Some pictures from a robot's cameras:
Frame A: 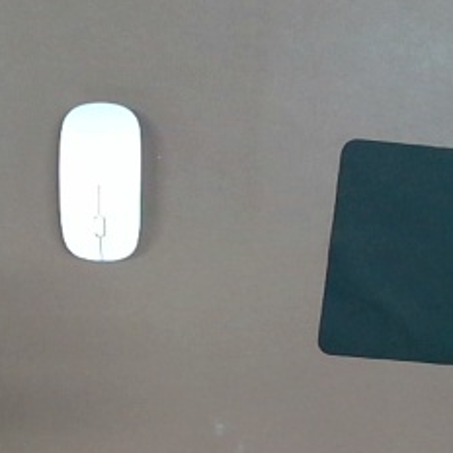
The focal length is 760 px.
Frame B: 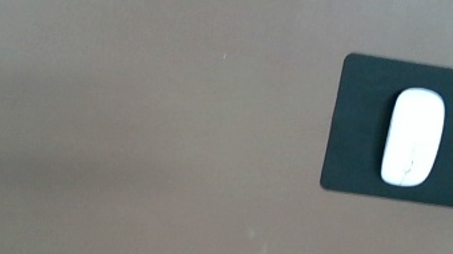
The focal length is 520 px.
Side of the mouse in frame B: right.
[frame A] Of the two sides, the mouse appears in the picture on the left.
